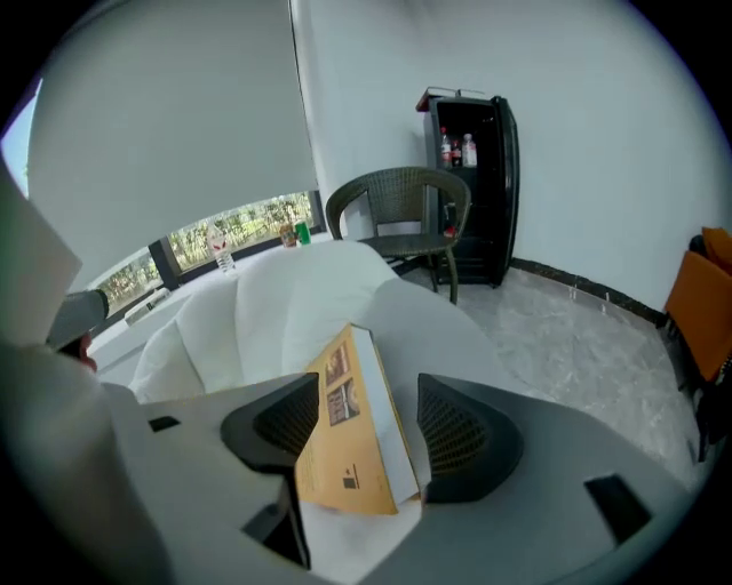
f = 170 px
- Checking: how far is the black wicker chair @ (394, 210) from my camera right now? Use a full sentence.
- The depth of the black wicker chair @ (394, 210) is 75.9 centimeters.
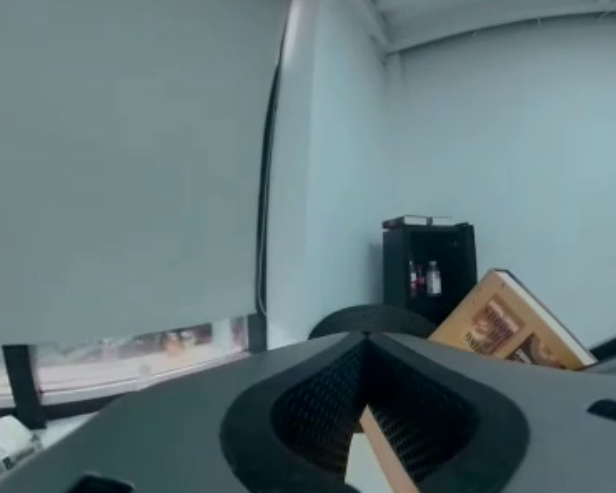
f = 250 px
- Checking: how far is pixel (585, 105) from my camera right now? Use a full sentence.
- The depth of pixel (585, 105) is 89.5 centimeters.
